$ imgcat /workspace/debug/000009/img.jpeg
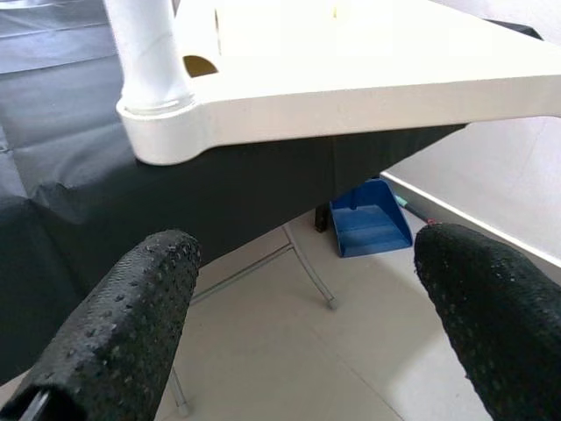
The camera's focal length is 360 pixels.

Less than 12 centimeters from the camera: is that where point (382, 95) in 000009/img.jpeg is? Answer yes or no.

No

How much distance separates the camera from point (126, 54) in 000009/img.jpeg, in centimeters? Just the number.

22.2

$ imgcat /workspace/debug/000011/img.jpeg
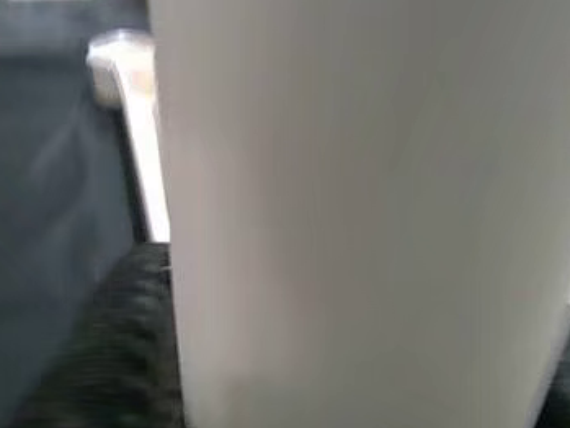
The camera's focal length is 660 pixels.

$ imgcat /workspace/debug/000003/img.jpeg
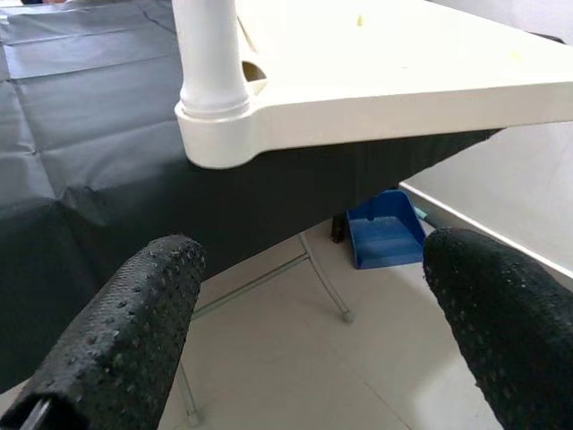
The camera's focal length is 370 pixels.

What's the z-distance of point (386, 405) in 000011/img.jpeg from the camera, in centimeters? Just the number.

5.4

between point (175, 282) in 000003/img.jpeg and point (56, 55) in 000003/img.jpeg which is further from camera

point (56, 55) in 000003/img.jpeg

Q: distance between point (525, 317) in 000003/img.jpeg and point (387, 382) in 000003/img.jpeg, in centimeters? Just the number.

89.5

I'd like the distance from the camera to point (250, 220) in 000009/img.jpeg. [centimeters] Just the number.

34.5

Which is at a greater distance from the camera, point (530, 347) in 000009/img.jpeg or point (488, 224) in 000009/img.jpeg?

point (488, 224) in 000009/img.jpeg

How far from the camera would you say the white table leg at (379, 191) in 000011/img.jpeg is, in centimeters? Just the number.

5.5

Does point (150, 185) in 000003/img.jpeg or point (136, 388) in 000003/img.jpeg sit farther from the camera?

point (150, 185) in 000003/img.jpeg

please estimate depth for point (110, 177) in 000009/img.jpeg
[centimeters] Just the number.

26.6

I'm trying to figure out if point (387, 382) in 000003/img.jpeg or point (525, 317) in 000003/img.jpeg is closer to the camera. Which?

point (525, 317) in 000003/img.jpeg

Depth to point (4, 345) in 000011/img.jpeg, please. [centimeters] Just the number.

34.8

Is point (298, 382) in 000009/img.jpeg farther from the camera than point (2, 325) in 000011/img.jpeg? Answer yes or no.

Yes

